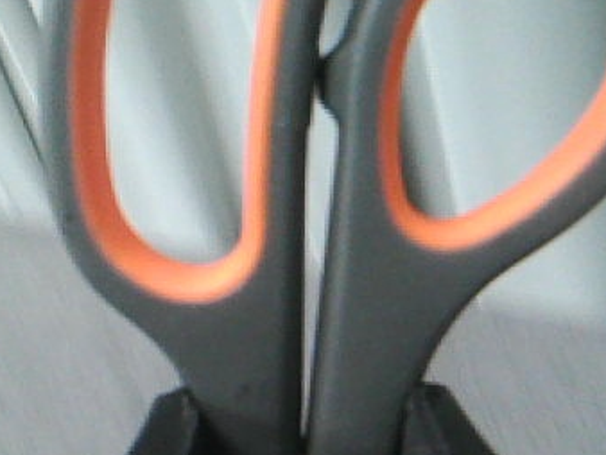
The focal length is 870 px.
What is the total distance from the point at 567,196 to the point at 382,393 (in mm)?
33

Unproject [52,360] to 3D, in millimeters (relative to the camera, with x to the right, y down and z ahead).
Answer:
(-163, 87, 574)

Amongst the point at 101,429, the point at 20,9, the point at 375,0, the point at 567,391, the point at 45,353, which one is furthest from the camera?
the point at 20,9

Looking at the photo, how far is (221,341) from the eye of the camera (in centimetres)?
10.9

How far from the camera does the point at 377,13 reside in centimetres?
10.1

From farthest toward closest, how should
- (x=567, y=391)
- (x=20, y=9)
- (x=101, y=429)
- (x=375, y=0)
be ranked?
(x=20, y=9) > (x=101, y=429) > (x=567, y=391) > (x=375, y=0)

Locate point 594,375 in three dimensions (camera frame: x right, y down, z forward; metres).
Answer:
(0.153, 0.078, 0.464)

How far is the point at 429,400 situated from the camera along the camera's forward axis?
0.349 ft

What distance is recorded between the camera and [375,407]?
110 millimetres

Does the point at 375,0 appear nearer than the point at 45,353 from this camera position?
Yes

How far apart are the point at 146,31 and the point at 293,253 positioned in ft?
1.729

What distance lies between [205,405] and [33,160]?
0.669 meters

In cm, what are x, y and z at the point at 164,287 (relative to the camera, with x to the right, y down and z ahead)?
(-1.7, 0.7, 10.8)

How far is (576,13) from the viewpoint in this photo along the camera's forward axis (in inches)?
17.66

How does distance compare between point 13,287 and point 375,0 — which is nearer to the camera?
point 375,0

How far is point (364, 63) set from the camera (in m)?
0.102

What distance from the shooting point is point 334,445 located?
0.111 metres

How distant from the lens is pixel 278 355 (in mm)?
109

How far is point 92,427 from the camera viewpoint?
0.507 meters

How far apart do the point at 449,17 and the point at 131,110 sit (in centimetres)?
27.4

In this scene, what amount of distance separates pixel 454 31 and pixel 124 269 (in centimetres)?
38.9

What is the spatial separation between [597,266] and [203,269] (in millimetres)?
436

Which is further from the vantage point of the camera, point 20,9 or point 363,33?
point 20,9
